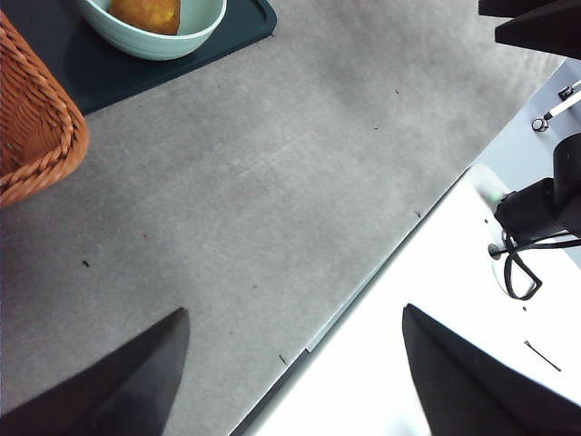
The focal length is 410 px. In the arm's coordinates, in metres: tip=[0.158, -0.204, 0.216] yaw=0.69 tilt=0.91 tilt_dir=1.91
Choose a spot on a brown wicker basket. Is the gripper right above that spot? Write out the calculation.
Brown wicker basket: pixel (43, 126)
Going straight down, the gripper lands at: (183, 384)
Error right in the image ≈ -0.113 m
Error up in the image ≈ 0.139 m
Image right, in the arm's axes = (cos(yaw), sin(yaw)) = (cos(0.69), sin(0.69)) = (0.771, 0.637)
Image up, in the arm's axes = (-sin(yaw), cos(yaw)) = (-0.637, 0.771)
Move = error right × image right + error up × image up = -0.113 × (0.771, 0.637) + 0.139 × (-0.637, 0.771) = (-0.176, 0.035) m
Target = tip + move = (0.158, -0.204) + (-0.176, 0.035) = (-0.018, -0.169) m
Distance to move = √((-0.176)² + 0.035²) = 0.179 m
Lined up (within 0.02 m)? 0.179 ≥ 0.02, so no
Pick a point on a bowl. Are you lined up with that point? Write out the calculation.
Bowl: pixel (201, 17)
Going straight down, the gripper lands at: (183, 384)
Error right in the image ≈ -0.030 m (measured in the arm's xy plane; from this camera angle, the point appears right of the landing spot)
Error up in the image ≈ 0.291 m
Image right, in the arm's axes = (cos(yaw), sin(yaw)) = (cos(0.69), sin(0.69)) = (0.771, 0.637)
Image up, in the arm's axes = (-sin(yaw), cos(yaw)) = (-0.637, 0.771)
Move = error right × image right + error up × image up = -0.030 × (0.771, 0.637) + 0.291 × (-0.637, 0.771) = (-0.208, 0.205) m
Target = tip + move = (0.158, -0.204) + (-0.208, 0.205) = (-0.050, 0.001) m
Distance to move = √((-0.208)² + 0.205²) = 0.292 m
Lined up (within 0.02 m)? 0.292 ≥ 0.02, so no
